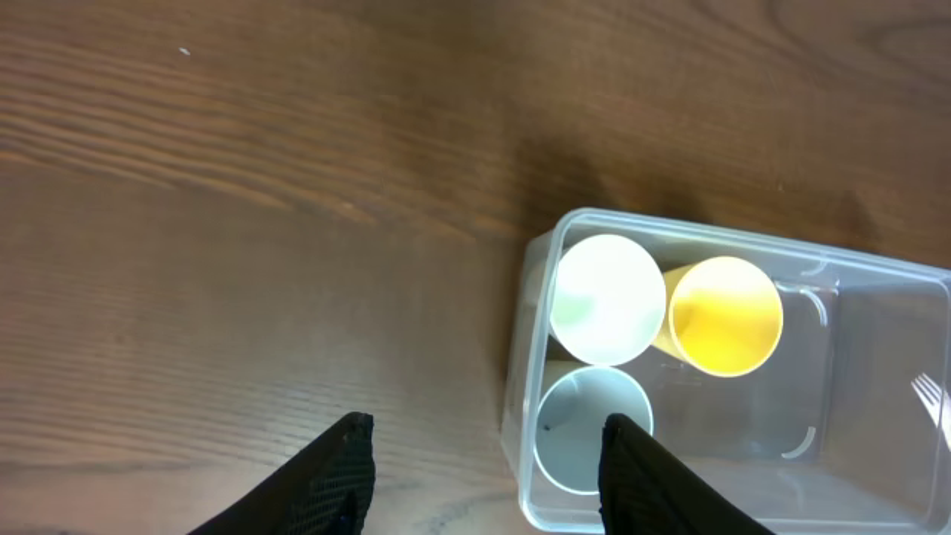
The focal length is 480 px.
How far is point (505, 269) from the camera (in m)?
0.369
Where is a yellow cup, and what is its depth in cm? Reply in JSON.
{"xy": [721, 329], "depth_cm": 33.5}
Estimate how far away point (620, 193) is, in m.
0.387
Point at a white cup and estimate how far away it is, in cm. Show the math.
Location: (609, 303)
Edge pixels: (607, 235), (607, 364)
Size in the image = 364 − 235 = 129 px
Physical size ≈ 7.8 cm
Depth = focal length × physical size ÷ size in the image = 480 × 7.8 ÷ 129 = 29.0 cm
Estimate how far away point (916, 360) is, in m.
0.380
